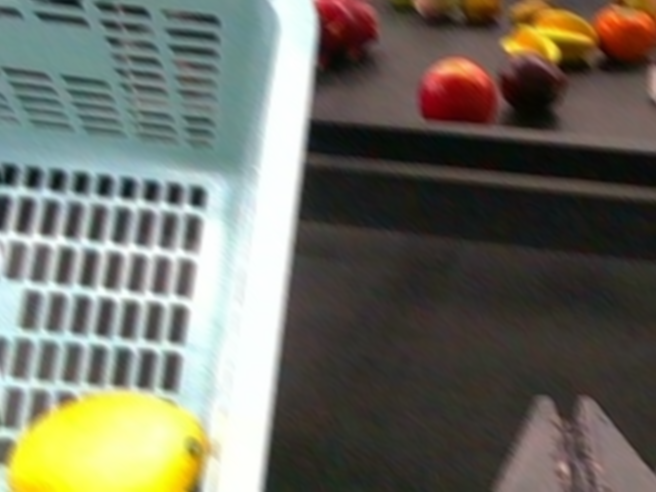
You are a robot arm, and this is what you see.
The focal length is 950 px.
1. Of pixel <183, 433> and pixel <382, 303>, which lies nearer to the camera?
pixel <183, 433>
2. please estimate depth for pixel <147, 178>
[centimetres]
58.4 centimetres
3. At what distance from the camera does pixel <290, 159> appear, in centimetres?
39.6 centimetres
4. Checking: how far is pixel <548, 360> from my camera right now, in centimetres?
77.5 centimetres
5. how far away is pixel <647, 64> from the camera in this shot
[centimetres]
126.0 centimetres
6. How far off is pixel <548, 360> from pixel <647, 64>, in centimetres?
65.1 centimetres
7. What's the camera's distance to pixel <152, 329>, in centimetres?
57.9 centimetres
